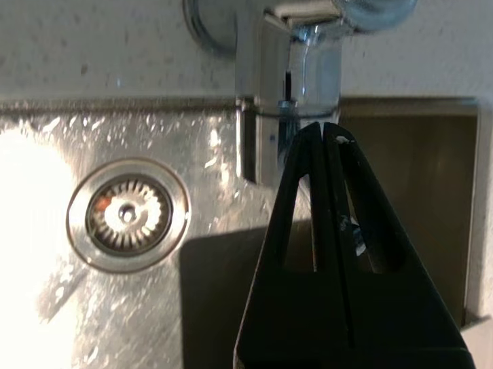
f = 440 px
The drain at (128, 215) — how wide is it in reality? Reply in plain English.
About 4.3 inches across.
